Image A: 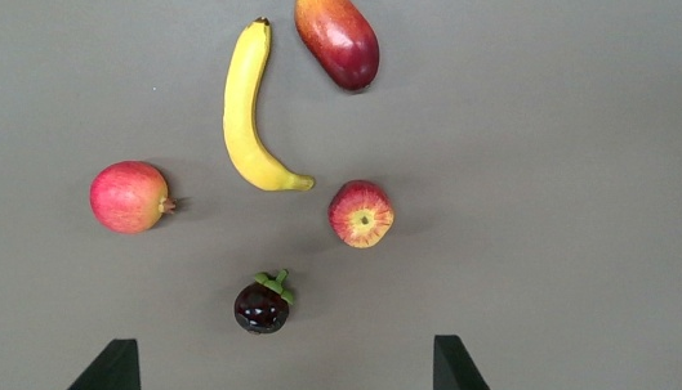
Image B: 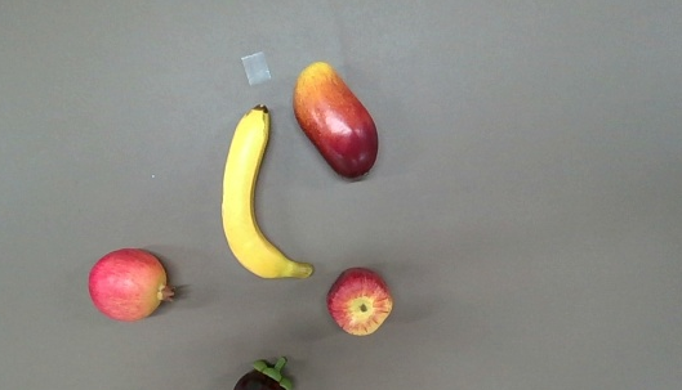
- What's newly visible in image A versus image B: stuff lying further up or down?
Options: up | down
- down
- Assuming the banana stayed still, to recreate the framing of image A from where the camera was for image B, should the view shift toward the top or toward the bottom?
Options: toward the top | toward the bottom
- toward the bottom
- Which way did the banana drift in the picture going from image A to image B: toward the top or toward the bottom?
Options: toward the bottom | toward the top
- toward the bottom
